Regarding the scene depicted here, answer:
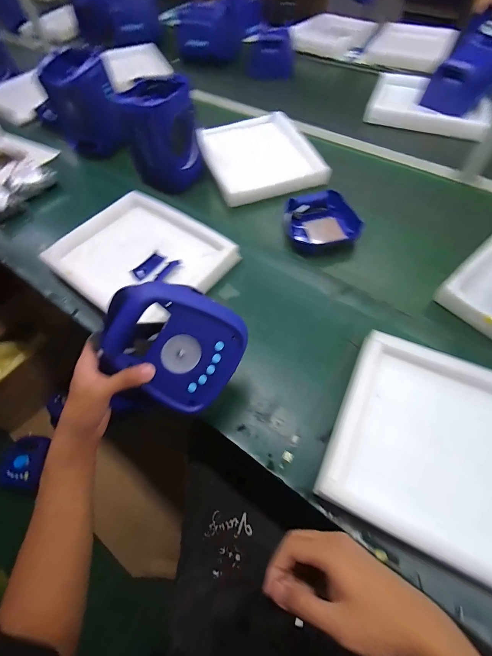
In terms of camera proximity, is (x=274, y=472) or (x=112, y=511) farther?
(x=112, y=511)

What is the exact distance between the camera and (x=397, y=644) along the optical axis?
0.820ft

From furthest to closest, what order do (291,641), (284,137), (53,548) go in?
(284,137)
(291,641)
(53,548)

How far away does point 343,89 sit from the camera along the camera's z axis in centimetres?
145.0

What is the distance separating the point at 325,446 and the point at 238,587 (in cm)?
25.8

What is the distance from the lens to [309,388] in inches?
20.60

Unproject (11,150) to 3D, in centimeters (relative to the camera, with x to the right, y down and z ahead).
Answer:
(-72.4, -54.9, 92.2)

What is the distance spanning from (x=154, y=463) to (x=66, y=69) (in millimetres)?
1154

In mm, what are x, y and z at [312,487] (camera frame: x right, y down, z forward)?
(99, 237, 442)

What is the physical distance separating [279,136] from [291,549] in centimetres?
102.6

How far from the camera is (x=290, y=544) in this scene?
1.044 ft

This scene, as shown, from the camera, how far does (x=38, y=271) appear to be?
0.671 m

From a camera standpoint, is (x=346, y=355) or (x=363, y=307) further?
(x=363, y=307)

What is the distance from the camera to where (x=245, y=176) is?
0.884 metres

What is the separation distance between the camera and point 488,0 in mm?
1258

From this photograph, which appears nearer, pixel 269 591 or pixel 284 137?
pixel 269 591

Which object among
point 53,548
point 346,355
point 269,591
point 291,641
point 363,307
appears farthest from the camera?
point 363,307

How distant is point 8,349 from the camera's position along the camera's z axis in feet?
4.049

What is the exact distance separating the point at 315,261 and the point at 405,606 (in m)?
0.605

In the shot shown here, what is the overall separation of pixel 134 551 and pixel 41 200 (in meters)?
1.018

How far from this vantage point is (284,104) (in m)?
1.551

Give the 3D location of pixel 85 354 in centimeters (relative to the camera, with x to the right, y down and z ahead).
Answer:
(-21.5, 3.6, 40.1)

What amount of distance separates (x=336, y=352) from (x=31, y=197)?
2.999 feet
